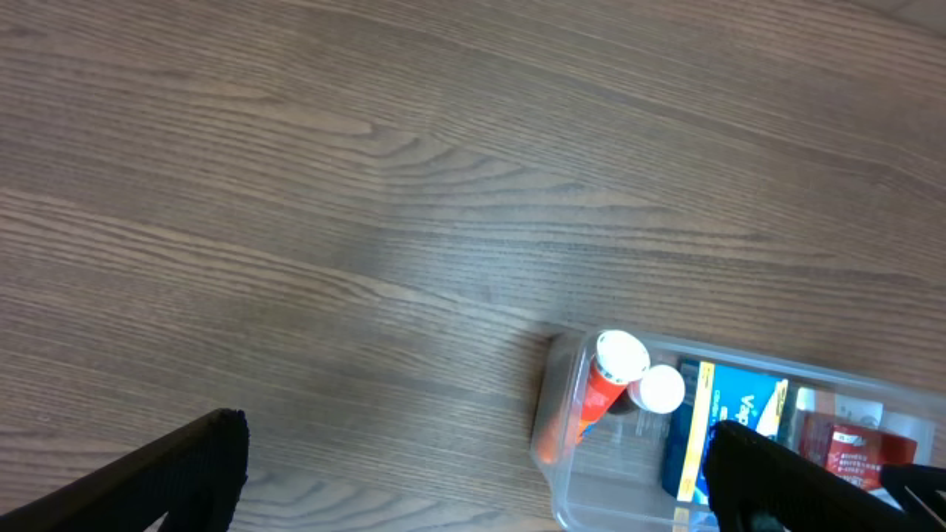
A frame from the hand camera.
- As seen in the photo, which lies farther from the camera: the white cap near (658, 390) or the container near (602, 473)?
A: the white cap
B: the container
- B: the container
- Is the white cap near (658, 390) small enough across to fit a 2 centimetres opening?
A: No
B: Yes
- A: No
